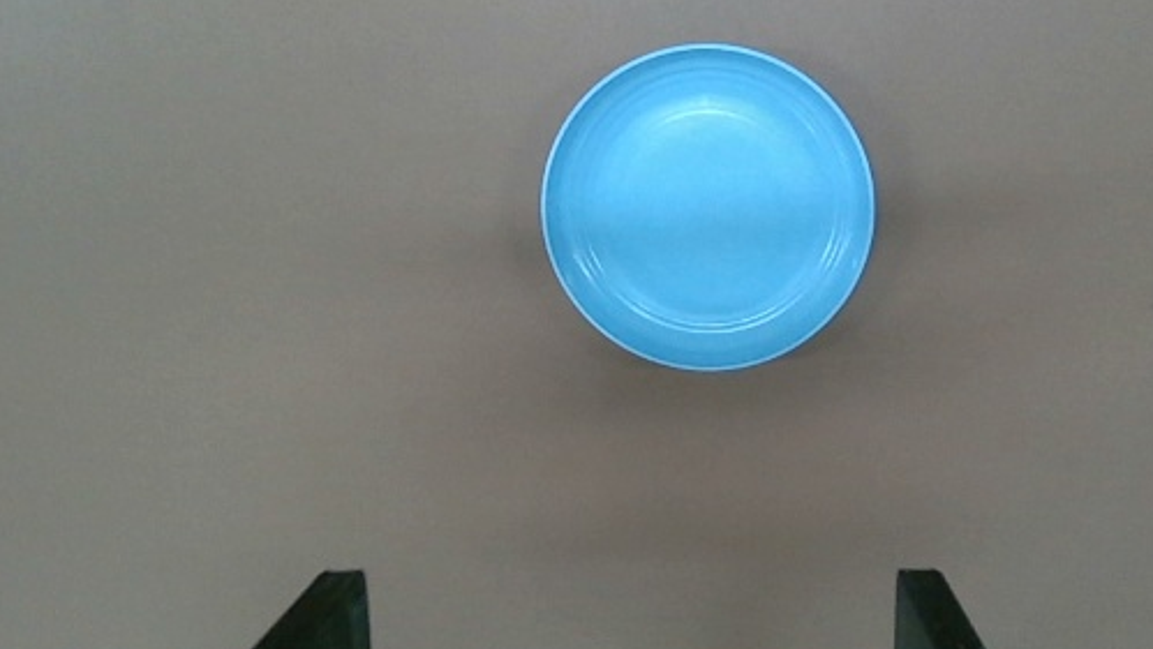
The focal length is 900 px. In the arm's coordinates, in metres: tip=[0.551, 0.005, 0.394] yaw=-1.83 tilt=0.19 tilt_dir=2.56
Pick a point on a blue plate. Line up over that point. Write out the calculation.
Blue plate: pixel (708, 195)
Spot straight below the gripper: (711, 182)
Offset right in the picture ≈ -0.002 m
Offset up in the picture ≈ -0.008 m
Picture right, in the arm's axes = (cos(yaw), sin(yaw)) = (cos(-1.83), sin(-1.83)) = (-0.256, -0.967)
Picture up, in the arm's axes = (-sin(yaw), cos(yaw)) = (0.967, -0.256)
Move = offset right × picture right + offset up × picture up = -0.002 × (-0.256, -0.967) + (-0.008) × (0.967, -0.256) = (-0.007, 0.004) m
New position = tip + move = (0.551, 0.005) + (-0.007, 0.004) = (0.544, 0.009) m
Length of the move = √((-0.007)² + 0.004²) = 0.008 m
Lined up before moving (within 0.02 m)? 0.008 < 0.02, so yes
